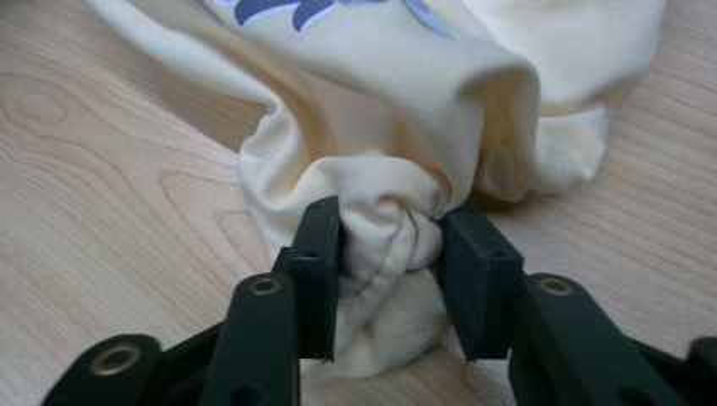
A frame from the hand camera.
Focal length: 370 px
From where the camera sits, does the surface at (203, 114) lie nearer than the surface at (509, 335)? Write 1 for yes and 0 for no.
0
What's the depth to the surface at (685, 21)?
14.2 cm
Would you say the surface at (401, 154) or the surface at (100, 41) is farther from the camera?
the surface at (100, 41)
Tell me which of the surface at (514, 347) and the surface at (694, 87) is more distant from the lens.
the surface at (694, 87)
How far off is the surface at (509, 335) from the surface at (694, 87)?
12.8 cm
